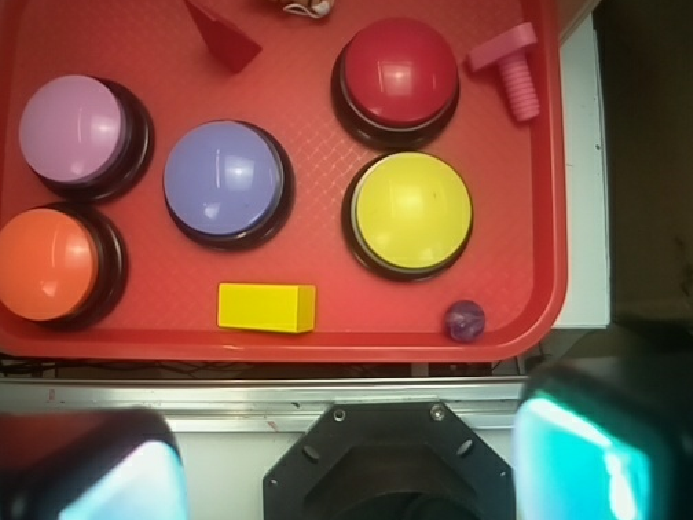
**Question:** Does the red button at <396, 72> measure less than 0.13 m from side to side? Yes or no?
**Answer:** Yes.

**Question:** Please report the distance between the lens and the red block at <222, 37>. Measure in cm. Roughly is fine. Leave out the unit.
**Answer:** 28

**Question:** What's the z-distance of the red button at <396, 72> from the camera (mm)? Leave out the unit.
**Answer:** 280

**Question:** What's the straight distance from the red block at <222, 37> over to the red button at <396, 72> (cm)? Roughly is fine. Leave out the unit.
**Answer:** 11

